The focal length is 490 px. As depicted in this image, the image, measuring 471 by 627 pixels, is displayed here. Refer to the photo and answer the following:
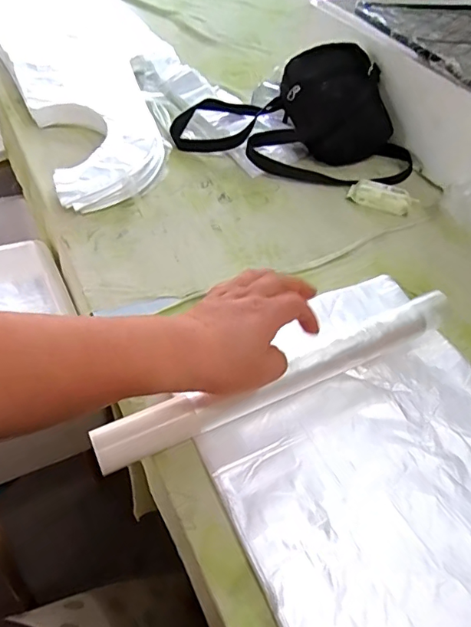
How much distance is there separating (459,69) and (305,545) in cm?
65.9

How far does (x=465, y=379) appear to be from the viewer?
52.6 cm

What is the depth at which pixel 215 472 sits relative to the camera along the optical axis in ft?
1.435

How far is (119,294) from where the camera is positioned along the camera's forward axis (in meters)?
0.580

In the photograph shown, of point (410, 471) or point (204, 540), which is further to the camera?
point (410, 471)

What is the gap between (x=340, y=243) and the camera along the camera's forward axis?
26.30 inches

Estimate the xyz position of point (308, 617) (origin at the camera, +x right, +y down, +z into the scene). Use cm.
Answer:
(5.5, 22.8, 36.7)

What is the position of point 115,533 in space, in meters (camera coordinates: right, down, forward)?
(-0.236, 0.434, 0.964)

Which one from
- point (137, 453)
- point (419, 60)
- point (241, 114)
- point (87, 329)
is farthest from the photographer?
point (241, 114)

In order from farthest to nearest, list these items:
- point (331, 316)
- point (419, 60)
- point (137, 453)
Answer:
point (419, 60)
point (331, 316)
point (137, 453)

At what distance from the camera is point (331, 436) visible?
18.50 inches

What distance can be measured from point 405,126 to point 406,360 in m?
0.467

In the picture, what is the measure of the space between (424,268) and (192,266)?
1.001 ft

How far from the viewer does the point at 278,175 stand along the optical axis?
2.535ft

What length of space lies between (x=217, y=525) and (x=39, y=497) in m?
0.690

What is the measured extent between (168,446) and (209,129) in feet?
1.927

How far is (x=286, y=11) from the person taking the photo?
123.2cm

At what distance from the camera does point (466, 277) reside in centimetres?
64.7

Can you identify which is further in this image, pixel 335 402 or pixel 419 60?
pixel 419 60

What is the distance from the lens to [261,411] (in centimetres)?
47.7

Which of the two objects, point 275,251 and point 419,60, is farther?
point 419,60

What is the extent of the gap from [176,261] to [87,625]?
403 millimetres

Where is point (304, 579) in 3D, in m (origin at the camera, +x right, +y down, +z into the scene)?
(0.054, 0.209, 0.385)
